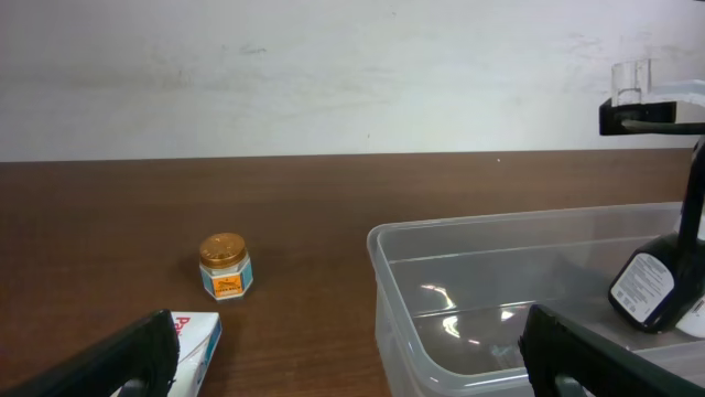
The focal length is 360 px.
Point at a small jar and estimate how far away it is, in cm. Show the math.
Location: (226, 266)
Edges: (220, 234), (230, 297)
Span in the image = √((230 - 220)² + (297 - 234)²) = 64 px
Real span ≈ 5.7 cm
Depth = focal length × real span / span in the image = 360 × 5.7 / 64 = 32.1 cm
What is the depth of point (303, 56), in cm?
54.9
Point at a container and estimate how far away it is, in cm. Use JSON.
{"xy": [466, 269], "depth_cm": 29.6}
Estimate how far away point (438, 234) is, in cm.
27.3
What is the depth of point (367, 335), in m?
0.30
